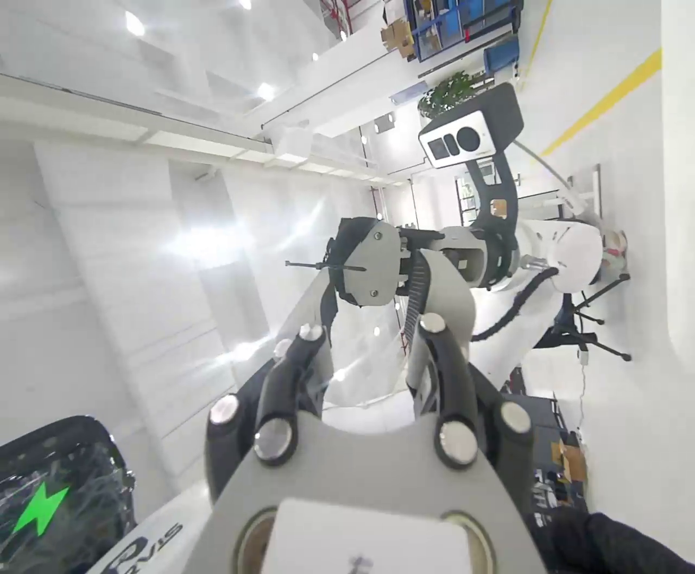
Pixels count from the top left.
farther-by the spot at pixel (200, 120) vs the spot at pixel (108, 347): 1.1 m
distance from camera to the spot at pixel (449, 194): 7.0 m
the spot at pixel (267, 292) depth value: 4.5 m
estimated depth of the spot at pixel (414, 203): 7.6 m
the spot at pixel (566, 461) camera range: 3.3 m
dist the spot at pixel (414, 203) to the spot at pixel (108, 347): 7.2 m
